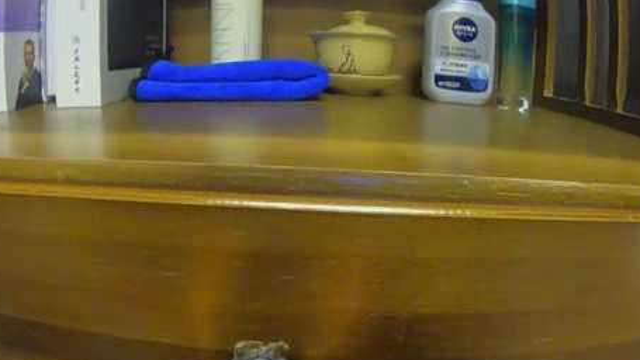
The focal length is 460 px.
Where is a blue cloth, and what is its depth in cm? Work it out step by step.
Location: (231, 80)
Edge pixels: (137, 80), (329, 80)
Span in pixels = 329 - 137 = 192 px
Actual span ≈ 13.3 cm
Depth = focal length × actual span / span in pixels = 460 × 13.3 / 192 = 31.9 cm
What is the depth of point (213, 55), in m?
0.353
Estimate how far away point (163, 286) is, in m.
0.138
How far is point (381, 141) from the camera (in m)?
0.171
